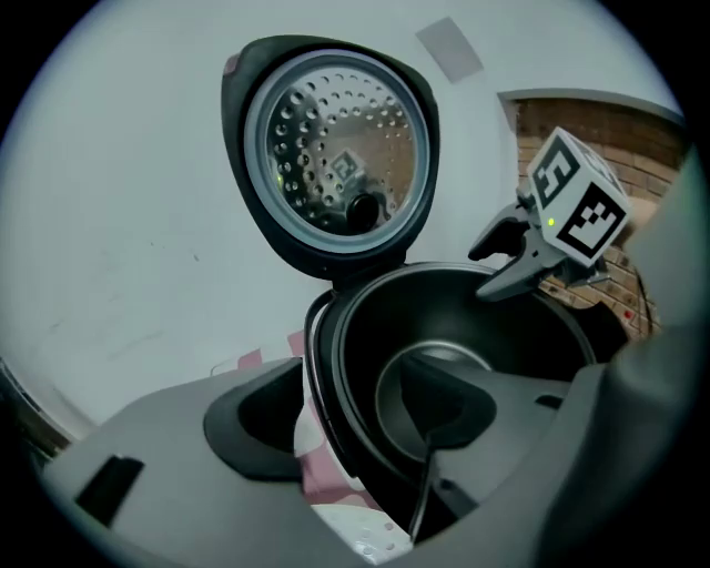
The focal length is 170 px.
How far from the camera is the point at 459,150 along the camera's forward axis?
46.2 centimetres

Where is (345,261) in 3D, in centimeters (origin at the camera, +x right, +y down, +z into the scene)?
(-0.9, -2.2, 19.5)

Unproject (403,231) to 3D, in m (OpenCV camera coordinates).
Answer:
(0.072, -0.070, 0.229)

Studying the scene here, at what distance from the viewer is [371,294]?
16.7 centimetres

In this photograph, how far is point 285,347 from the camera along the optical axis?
371 millimetres

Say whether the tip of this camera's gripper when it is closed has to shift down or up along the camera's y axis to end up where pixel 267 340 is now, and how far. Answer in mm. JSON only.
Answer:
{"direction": "down", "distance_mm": 94}

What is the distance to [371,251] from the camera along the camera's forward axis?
21.4 centimetres

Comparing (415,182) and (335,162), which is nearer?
(335,162)

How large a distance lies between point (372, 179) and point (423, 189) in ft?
0.289

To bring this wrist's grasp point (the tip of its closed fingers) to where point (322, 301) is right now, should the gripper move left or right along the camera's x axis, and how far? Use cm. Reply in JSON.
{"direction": "left", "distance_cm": 4.7}

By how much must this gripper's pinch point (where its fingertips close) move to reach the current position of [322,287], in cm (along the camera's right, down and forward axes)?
(-8.1, -3.5, 28.5)

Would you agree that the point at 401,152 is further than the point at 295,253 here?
Yes

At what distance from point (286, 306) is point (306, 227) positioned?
0.259 metres

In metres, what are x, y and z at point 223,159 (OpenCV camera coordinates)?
(-0.223, -0.209, 0.207)

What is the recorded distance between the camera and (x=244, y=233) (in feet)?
0.899

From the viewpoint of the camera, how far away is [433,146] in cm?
18.5

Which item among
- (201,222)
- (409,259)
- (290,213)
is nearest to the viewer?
(290,213)

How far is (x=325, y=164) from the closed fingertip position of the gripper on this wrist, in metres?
0.176

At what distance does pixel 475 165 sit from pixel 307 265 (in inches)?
26.89

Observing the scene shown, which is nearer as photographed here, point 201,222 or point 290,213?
point 290,213

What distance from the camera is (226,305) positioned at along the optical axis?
29.9cm

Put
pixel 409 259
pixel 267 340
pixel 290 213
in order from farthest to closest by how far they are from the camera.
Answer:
pixel 409 259
pixel 267 340
pixel 290 213

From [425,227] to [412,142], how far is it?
370 millimetres

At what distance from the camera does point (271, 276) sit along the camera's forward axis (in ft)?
1.078

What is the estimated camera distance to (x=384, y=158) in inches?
6.85

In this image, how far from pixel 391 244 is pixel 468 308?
5.88 inches

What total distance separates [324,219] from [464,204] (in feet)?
2.107
